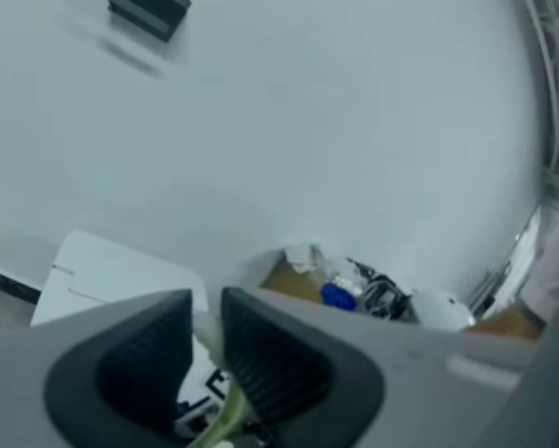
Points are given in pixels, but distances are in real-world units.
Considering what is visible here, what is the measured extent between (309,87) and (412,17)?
49.0 centimetres

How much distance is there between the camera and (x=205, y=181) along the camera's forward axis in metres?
0.703

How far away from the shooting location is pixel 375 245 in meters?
1.214

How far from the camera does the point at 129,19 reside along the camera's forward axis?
0.384 m

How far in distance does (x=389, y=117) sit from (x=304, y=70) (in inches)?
15.18

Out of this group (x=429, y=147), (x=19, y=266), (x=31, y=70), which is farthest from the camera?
(x=429, y=147)

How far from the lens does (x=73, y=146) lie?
48.9cm

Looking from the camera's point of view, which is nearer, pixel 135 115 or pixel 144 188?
pixel 135 115

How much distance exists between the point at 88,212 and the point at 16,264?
0.380 meters

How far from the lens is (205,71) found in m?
0.537

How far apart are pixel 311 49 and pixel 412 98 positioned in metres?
0.471

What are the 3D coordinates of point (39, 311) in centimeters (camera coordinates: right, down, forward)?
(-40.0, 18.5, 32.6)

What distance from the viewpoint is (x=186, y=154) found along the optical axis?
25.04 inches

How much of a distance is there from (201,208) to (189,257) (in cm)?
19.7

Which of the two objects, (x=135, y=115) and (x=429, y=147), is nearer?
(x=135, y=115)

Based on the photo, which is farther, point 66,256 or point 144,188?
point 144,188

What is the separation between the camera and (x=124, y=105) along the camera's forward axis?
0.496 m

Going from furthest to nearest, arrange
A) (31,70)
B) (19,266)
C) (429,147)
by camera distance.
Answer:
(429,147)
(19,266)
(31,70)

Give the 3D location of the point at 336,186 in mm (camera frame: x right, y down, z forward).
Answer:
(204, -126, 918)

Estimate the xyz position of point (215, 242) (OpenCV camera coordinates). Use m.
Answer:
(-0.209, 0.066, 0.841)

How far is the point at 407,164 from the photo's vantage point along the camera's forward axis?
102.6cm

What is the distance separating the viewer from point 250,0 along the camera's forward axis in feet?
1.582

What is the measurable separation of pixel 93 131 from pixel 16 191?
0.319 meters
